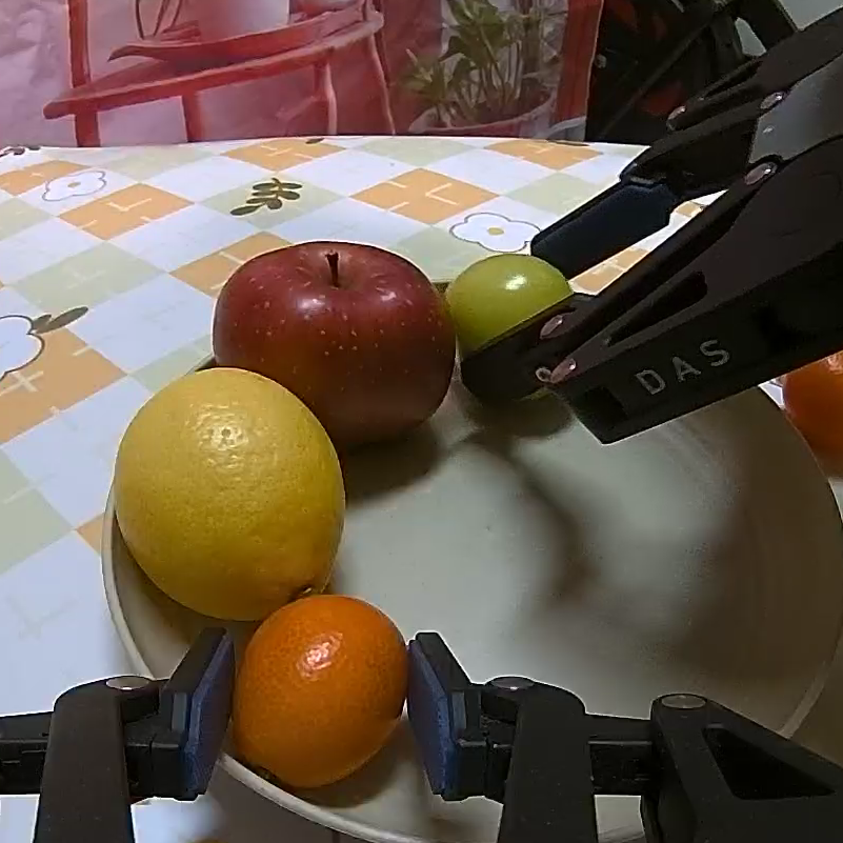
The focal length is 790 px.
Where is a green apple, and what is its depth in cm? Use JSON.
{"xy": [496, 295], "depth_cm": 22.8}
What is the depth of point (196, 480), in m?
0.17
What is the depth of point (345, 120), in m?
0.95
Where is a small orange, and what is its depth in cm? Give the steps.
Location: (320, 680)
Endpoints: (274, 777), (362, 601)
Apparent size = √((362 − 274)² + (777 − 601)²) = 197 px
True size ≈ 3.9 cm
Depth = focal length × true size ÷ apparent size = 790 × 3.9 ÷ 197 = 15.6 cm
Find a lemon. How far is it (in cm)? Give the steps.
Location: (226, 476)
Endpoints: (126, 544), (330, 444)
Apparent size = √((330 − 126)² + (544 − 444)²) = 227 px
True size ≈ 5.3 cm
Depth = focal length × true size ÷ apparent size = 790 × 5.3 ÷ 227 = 18.4 cm
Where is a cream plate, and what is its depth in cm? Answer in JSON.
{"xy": [677, 557], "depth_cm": 20.3}
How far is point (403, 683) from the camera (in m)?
0.15
